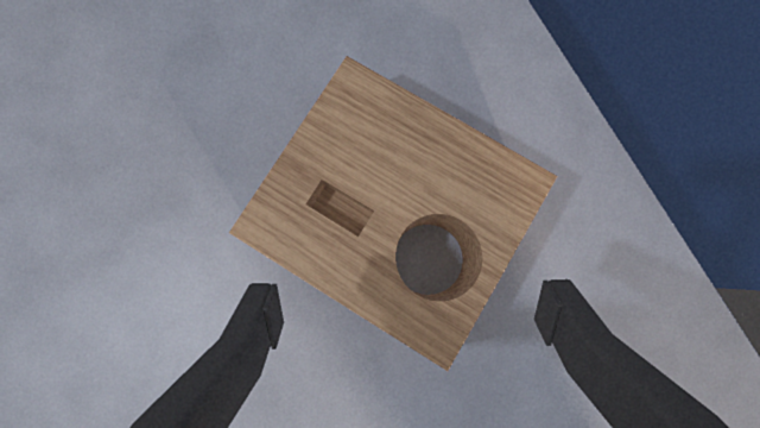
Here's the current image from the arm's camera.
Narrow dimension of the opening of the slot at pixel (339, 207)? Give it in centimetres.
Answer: About 1.8 cm
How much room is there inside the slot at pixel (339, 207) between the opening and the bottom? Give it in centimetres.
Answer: About 1.7 cm
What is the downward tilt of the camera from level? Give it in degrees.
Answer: About 82°
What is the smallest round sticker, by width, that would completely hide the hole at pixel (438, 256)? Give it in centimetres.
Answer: About 5.0 cm
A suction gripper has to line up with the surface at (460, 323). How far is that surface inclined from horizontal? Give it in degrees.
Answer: About 0°
